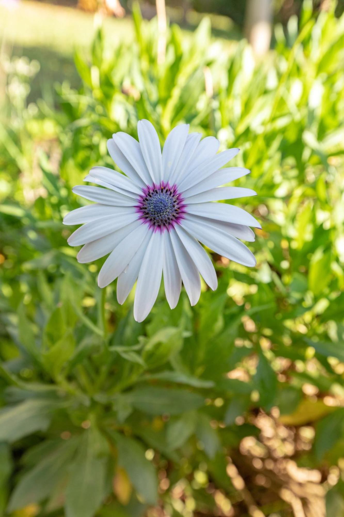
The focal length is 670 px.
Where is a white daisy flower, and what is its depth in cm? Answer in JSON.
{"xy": [161, 216], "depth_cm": 22.3}
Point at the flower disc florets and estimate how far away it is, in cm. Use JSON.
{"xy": [161, 206], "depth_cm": 22.2}
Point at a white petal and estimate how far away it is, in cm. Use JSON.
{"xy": [149, 277], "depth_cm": 21.6}
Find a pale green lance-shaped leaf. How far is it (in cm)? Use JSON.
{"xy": [164, 400], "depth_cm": 36.5}
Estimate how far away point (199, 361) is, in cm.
36.7
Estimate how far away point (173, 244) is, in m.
0.222
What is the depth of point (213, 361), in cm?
36.0
